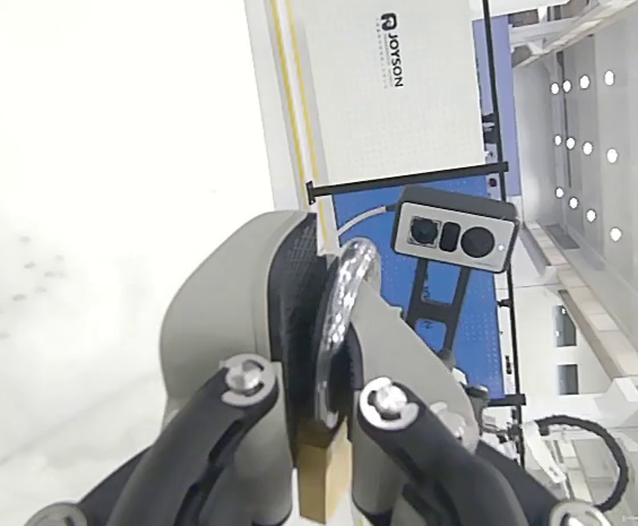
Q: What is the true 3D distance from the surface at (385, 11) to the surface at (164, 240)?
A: about 2.70 m
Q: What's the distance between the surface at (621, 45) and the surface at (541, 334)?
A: about 3.49 m
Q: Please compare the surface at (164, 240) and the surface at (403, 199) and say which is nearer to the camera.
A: the surface at (403, 199)
